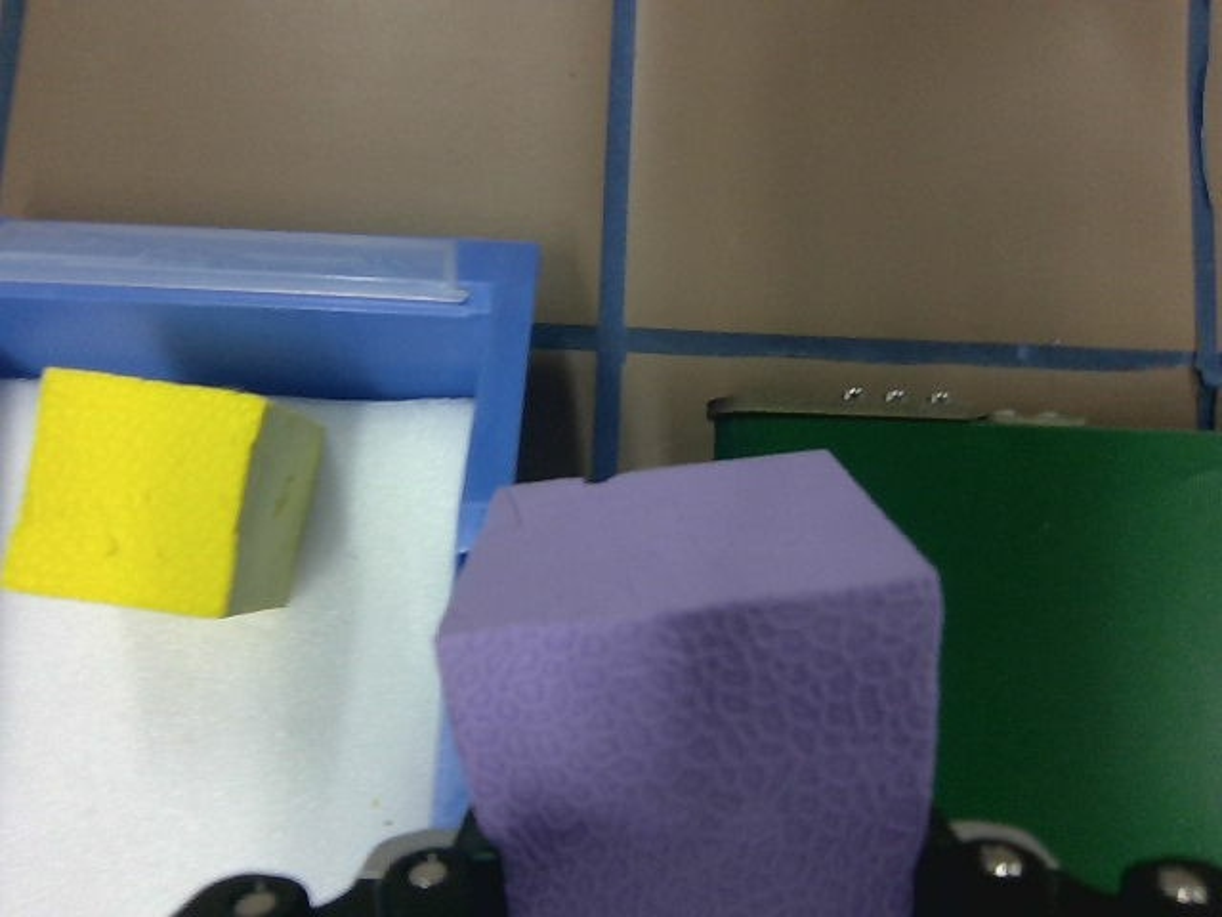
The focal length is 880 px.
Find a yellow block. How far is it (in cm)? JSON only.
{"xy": [167, 488], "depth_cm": 23.2}
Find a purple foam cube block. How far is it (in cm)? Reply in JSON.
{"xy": [690, 654], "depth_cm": 10.8}
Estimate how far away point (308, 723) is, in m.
0.284
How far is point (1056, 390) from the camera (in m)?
0.348
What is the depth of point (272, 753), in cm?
28.2
